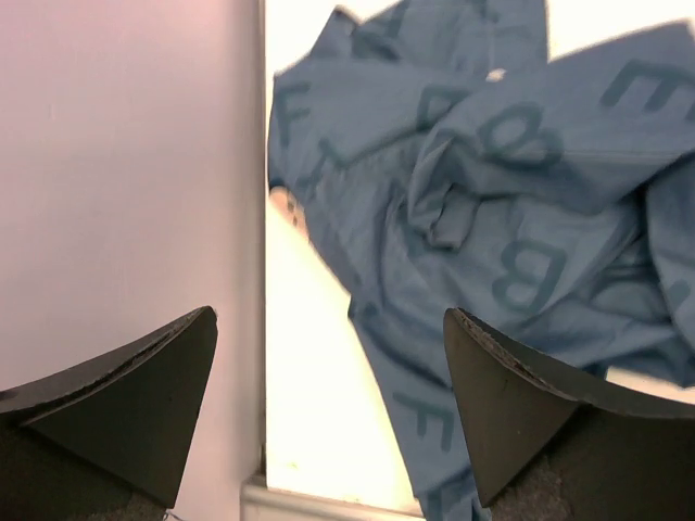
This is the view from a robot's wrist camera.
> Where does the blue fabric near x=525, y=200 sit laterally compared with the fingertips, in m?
0.134 m to the right
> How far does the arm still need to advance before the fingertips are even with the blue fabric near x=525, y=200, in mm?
about 159 mm
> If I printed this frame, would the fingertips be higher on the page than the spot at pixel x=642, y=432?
yes
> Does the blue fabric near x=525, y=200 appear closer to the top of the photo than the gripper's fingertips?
yes
